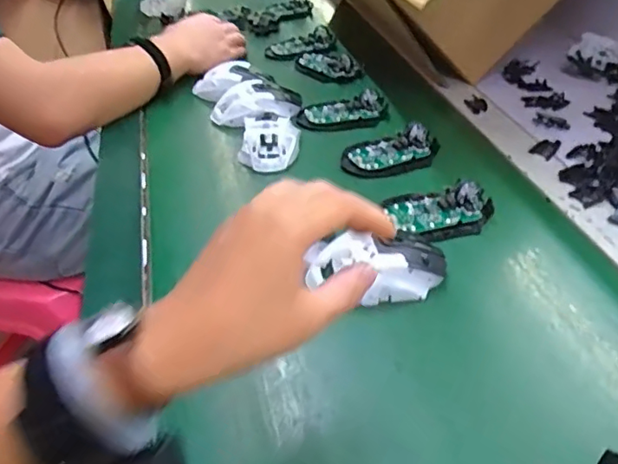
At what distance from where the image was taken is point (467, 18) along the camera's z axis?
0.71 m

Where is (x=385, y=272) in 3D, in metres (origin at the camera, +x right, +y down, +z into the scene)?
(0.060, 0.032, 0.442)

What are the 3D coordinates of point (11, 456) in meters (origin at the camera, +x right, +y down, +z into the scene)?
(-0.131, 0.099, 0.243)

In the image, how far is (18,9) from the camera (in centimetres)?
99.4

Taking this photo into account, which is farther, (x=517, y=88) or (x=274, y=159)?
(x=517, y=88)

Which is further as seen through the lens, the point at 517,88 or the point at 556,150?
the point at 517,88

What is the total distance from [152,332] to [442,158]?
45.6 centimetres

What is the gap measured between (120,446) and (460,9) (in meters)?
0.64

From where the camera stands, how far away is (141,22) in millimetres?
1011

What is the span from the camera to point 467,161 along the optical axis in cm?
62.7

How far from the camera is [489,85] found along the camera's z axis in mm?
784

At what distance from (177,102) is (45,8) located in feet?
1.68

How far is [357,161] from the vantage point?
607 mm

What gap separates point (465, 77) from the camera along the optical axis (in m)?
0.77

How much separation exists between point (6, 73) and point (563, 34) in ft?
2.52

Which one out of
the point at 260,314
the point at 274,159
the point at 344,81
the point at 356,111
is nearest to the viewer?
the point at 260,314

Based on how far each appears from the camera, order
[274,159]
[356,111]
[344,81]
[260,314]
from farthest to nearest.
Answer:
[344,81] → [356,111] → [274,159] → [260,314]

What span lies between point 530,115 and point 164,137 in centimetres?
45.0

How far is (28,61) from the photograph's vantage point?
0.63 meters

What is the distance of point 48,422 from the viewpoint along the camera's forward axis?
0.775 ft

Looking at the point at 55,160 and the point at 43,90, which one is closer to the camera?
the point at 43,90

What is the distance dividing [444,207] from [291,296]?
1.029 ft

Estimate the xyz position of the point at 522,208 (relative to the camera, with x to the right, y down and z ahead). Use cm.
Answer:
(21.0, -2.3, 55.3)
